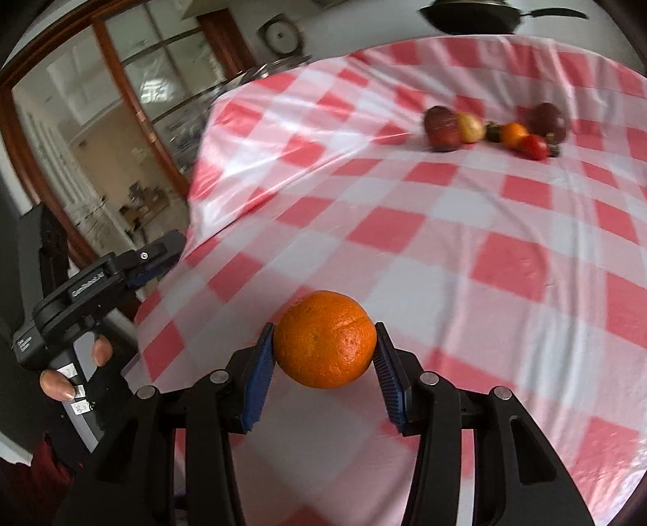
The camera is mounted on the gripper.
**Question:** Tell me the distance from the viewpoint to the large orange near (x=324, y=338). A rough figure will do.
**Answer:** Roughly 99 mm

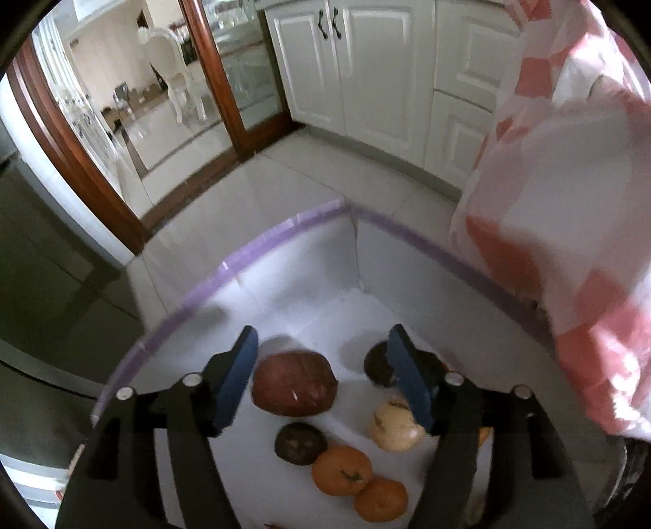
**Question:** Tell me the distance from the viewpoint to the big red-brown fruit near (x=296, y=383). A rough figure will do.
**Answer:** Roughly 160 mm

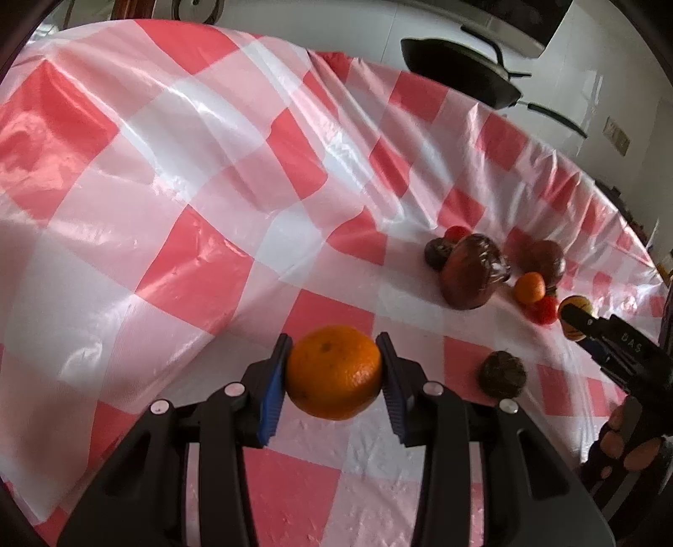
**Question:** Tell me the distance from the viewpoint to the red-and-white checked cloth near (x=168, y=168). A rough figure will do.
**Answer:** Roughly 95 mm

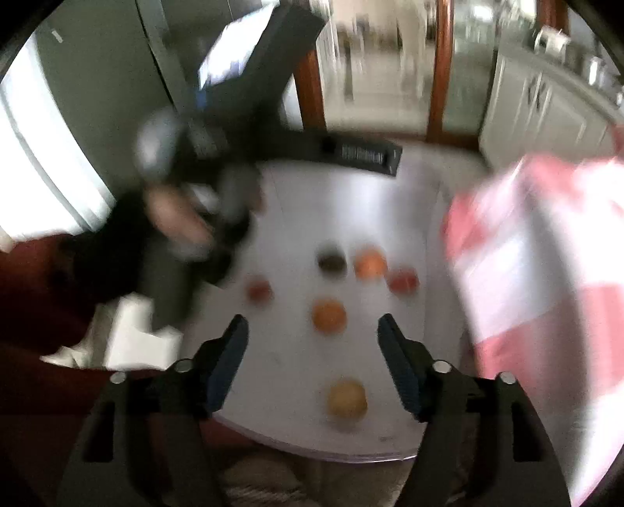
**Question:** Tell me the distance from the viewpoint to the white box near (x=138, y=335). A rough figure will do.
**Answer:** Roughly 315 mm

